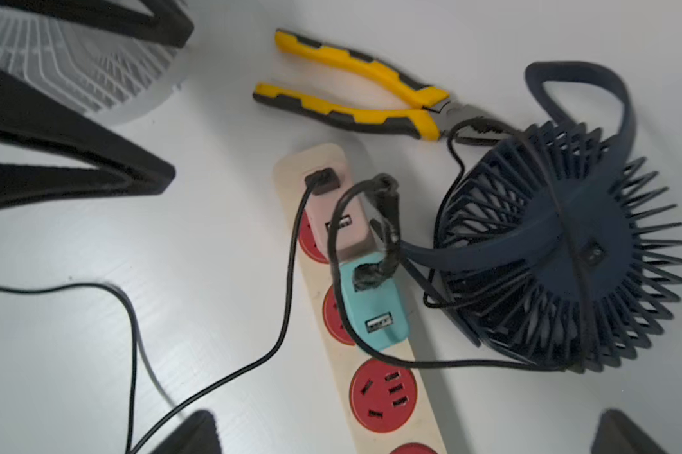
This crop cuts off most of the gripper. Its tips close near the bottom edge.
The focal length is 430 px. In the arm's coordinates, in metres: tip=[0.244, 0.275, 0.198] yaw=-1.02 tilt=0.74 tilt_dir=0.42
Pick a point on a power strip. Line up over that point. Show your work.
Power strip: pixel (386, 407)
Spot straight below the gripper: (373, 360)
Offset right in the picture ≈ 0.008 m
Offset up in the picture ≈ -0.023 m
Picture right, in the arm's axes = (cos(yaw), sin(yaw)) = (cos(-1.02), sin(-1.02)) = (0.523, -0.852)
Picture up, in the arm's axes = (-sin(yaw), cos(yaw)) = (0.852, 0.523)
Move = offset right × picture right + offset up × picture up = 0.008 × (0.523, -0.852) + (-0.023) × (0.852, 0.523) = (-0.015, -0.019) m
Goal = tip + move = (0.244, 0.275) + (-0.015, -0.019) = (0.229, 0.256) m
Length of the move = √((-0.015)² + (-0.019)²) = 0.024 m
Lined up before the move (within 0.02 m)? 0.024 ≥ 0.02, so no
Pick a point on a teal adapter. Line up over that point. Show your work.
Teal adapter: pixel (375, 307)
Spot straight below the gripper: (373, 360)
Offset right in the picture ≈ -0.003 m
Offset up in the picture ≈ 0.026 m
Picture right, in the arm's axes = (cos(yaw), sin(yaw)) = (cos(-1.02), sin(-1.02)) = (0.523, -0.852)
Picture up, in the arm's axes = (-sin(yaw), cos(yaw)) = (0.852, 0.523)
Move = offset right × picture right + offset up × picture up = -0.003 × (0.523, -0.852) + 0.026 × (0.852, 0.523) = (0.021, 0.016) m
Goal = tip + move = (0.244, 0.275) + (0.021, 0.016) = (0.265, 0.291) m
Length of the move = √(0.021² + 0.016²) = 0.026 m
Lined up before the move (within 0.02 m)? 0.026 ≥ 0.02, so no
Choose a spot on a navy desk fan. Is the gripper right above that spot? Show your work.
Navy desk fan: pixel (553, 266)
Spot straight below the gripper: (373, 360)
Offset right in the picture ≈ 0.090 m
Offset up in the picture ≈ 0.047 m
Picture right, in the arm's axes = (cos(yaw), sin(yaw)) = (cos(-1.02), sin(-1.02)) = (0.523, -0.852)
Picture up, in the arm's axes = (-sin(yaw), cos(yaw)) = (0.852, 0.523)
Move = offset right × picture right + offset up × picture up = 0.090 × (0.523, -0.852) + 0.047 × (0.852, 0.523) = (0.087, -0.052) m
Goal = tip + move = (0.244, 0.275) + (0.087, -0.052) = (0.331, 0.223) m
Length of the move = √(0.087² + (-0.052)²) = 0.101 m
Lined up (within 0.02 m)? 0.101 ≥ 0.02, so no
